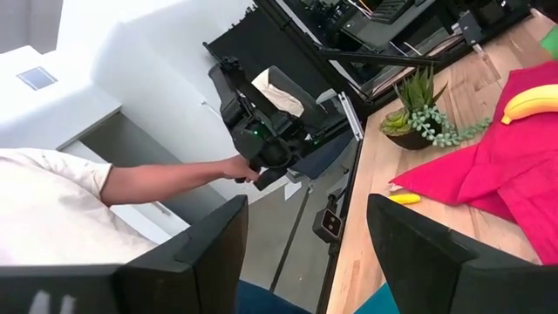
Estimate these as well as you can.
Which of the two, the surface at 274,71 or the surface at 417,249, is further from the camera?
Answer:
The surface at 274,71.
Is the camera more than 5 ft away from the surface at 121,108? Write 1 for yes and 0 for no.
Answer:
1
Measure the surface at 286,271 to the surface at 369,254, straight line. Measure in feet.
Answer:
6.4 ft.
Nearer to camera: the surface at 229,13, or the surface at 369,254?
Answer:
The surface at 369,254.
